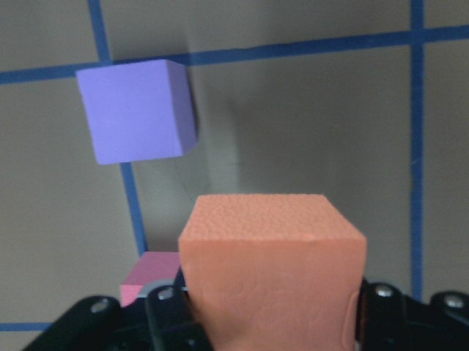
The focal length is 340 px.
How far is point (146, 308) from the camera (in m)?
0.10
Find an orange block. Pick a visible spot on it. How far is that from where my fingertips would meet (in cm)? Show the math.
Where the fingertips would meet: at (265, 257), depth ≈ 15.9 cm
Orange block: at (272, 263), depth ≈ 10.7 cm
Ahead = object depth - fingertip depth = 10.7 - 15.9 = -5.2 cm
Right of the fingertips ≈ -0.1 cm
Down from the fingertips ≈ -1.1 cm
Distance = √(ahead² + right² + down²) = √((-5.2)² + (-0.1)² + (-1.1)²) = 5.3 cm
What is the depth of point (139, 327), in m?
0.10
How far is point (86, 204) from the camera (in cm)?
30.4
